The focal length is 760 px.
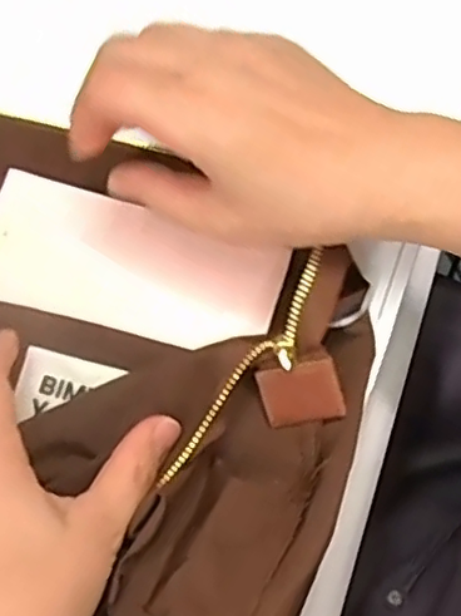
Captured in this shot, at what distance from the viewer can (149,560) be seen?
30.2 cm

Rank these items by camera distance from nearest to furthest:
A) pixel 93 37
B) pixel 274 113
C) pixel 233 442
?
pixel 274 113, pixel 233 442, pixel 93 37

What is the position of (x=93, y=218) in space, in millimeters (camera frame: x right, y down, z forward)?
(-65, -43, 370)

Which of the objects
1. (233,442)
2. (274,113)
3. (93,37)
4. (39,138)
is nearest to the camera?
(274,113)

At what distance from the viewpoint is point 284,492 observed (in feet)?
1.017

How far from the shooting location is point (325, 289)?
32.1 centimetres

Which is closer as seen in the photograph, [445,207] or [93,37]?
[445,207]

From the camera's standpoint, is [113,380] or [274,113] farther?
[113,380]

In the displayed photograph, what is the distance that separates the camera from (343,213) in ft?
0.957

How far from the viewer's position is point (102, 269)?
1.193 feet

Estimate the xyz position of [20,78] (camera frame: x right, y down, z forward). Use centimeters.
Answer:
(-12.6, -13.9, 46.8)

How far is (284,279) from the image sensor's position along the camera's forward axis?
0.352 m

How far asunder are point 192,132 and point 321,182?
52 mm

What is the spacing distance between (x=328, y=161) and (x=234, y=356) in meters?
0.104

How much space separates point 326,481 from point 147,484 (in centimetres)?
7.3

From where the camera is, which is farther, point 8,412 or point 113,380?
point 113,380

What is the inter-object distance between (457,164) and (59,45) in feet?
0.939

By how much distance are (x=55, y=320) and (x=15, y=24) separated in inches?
8.19

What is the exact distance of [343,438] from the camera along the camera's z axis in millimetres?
320

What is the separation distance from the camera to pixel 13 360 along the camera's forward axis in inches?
13.15

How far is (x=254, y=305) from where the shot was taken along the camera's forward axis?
351 millimetres

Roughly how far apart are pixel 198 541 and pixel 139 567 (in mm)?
24

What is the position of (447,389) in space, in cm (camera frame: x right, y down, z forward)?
(15.4, 5.7, 52.5)
